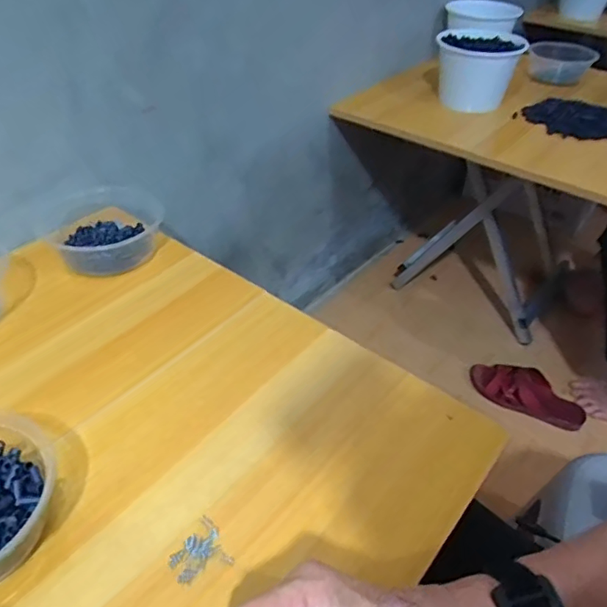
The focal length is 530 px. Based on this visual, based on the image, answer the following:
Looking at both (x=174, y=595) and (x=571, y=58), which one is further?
(x=571, y=58)

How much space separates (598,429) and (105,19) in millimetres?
1135

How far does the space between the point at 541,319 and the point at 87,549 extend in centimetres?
127.6

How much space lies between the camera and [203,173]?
2.847ft

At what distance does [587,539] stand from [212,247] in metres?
0.744

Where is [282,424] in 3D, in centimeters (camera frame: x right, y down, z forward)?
(-1.9, 10.8, 47.7)

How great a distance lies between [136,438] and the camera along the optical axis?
0.470 meters

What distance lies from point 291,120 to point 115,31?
0.378 meters

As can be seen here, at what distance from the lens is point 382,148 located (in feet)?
4.435

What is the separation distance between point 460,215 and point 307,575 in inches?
49.01

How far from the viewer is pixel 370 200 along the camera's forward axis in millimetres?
1420

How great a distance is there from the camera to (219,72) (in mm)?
819

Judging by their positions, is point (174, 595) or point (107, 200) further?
point (107, 200)

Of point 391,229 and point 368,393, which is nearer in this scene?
point 368,393

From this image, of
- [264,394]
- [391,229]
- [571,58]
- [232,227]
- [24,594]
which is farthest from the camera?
[391,229]

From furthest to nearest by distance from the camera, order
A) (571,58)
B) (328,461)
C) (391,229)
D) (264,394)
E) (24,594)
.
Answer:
1. (391,229)
2. (571,58)
3. (264,394)
4. (328,461)
5. (24,594)

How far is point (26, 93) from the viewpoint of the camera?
606 millimetres

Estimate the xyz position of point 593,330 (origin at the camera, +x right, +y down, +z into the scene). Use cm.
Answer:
(71.5, 6.6, 131.4)

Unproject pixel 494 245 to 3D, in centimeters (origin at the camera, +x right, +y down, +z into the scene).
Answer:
(42.9, -13.1, 119.8)

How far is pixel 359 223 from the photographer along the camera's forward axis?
1.398 m

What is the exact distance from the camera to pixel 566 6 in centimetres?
179.9

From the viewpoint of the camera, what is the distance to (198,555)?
386mm

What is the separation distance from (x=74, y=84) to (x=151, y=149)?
146 millimetres
